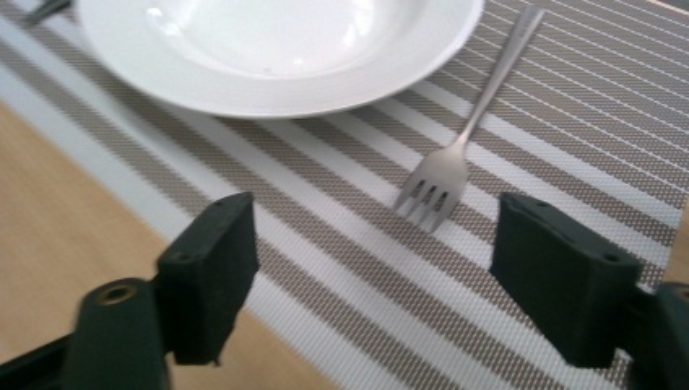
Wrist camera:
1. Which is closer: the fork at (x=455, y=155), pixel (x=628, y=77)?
the fork at (x=455, y=155)
